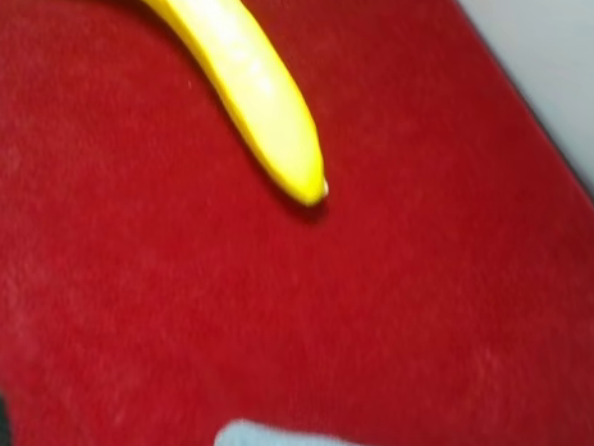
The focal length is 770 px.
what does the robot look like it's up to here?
it might be going to pick up the banana, but nothing is being gripped in view so it's hard to be sure.
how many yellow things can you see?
there's just one.
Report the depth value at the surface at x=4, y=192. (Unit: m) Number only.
0.355
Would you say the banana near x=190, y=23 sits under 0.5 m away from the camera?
Yes.
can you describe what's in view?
a banana lies on a red, cloth-like surface, with its other end cut off by the top of the photo. there's a pale grey or white area in the top right corner, and a bit of something light blue pokes in at the bottom edge. the whole picture is a little blurry.
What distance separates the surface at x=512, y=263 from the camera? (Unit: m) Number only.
0.406
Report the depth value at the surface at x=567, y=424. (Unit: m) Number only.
0.403
